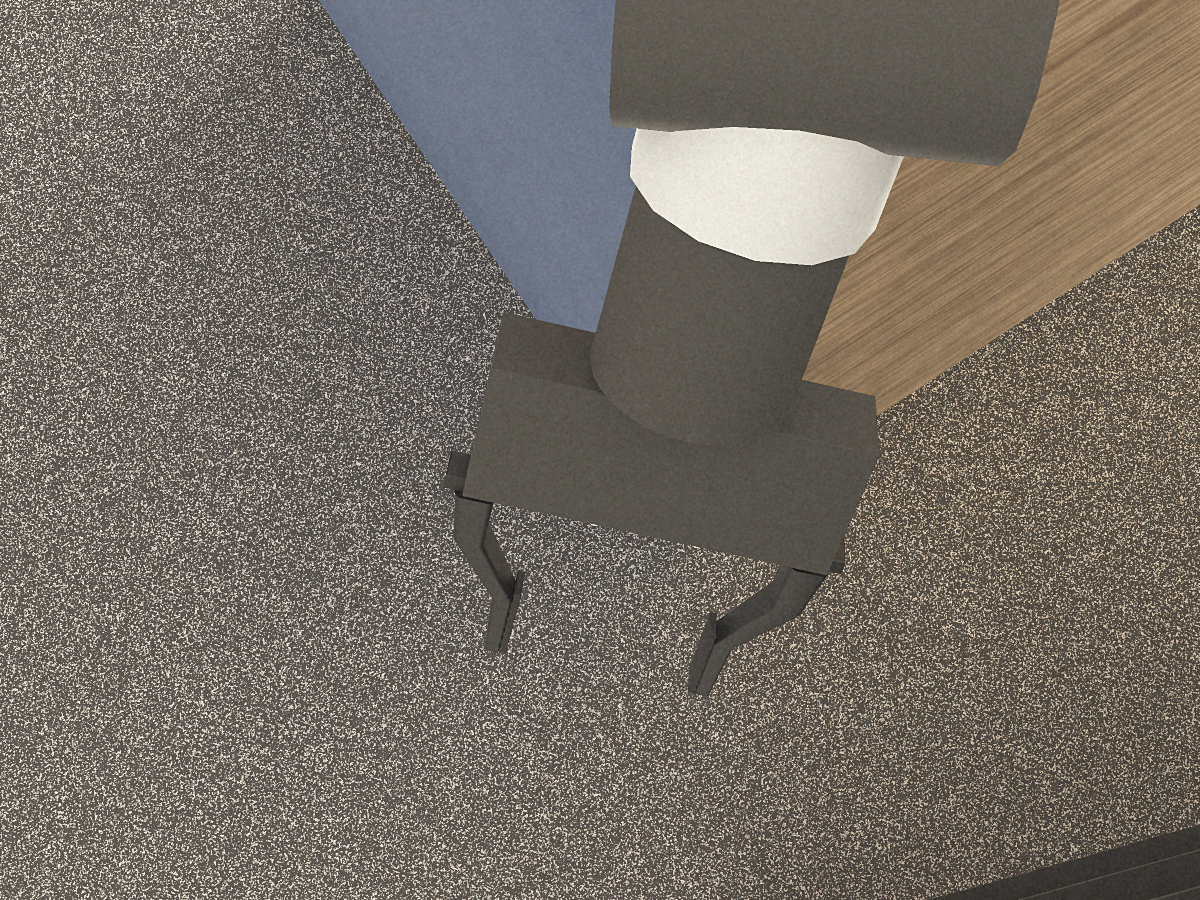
Looking through the camera, point [620, 137] is about 1086 millimeters away.
Point [755, 577] sits 1832 millimeters from the camera.
The camera is separated from point [819, 169] by 439 millimeters.
The camera sees point [818, 138] at a depth of 432 millimeters.
Between point [954, 451] and point [818, 138], the distance is 1470 millimeters.
From where the picture was taken, point [56, 894] is about 1761 millimeters away.
Of point [954, 451] and point [483, 451], the more distant from the viewpoint is point [954, 451].
